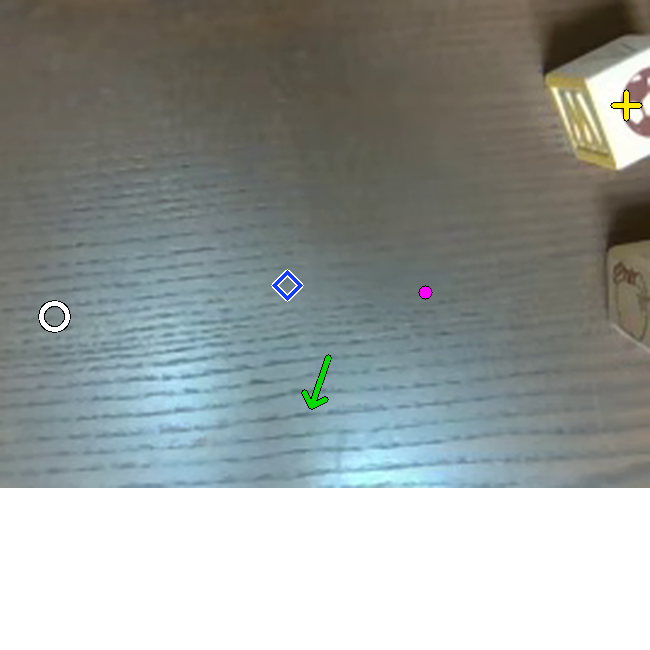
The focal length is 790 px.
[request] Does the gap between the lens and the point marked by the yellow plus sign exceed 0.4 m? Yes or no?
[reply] No.
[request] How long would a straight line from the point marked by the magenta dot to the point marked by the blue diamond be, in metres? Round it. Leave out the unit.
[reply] 0.05
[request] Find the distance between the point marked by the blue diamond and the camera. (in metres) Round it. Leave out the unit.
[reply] 0.26
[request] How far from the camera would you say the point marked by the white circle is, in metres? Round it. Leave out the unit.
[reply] 0.25
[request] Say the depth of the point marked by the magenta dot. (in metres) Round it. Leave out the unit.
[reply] 0.27
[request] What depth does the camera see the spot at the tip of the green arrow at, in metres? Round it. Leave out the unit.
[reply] 0.27
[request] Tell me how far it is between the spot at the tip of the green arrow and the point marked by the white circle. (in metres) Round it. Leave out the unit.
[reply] 0.09
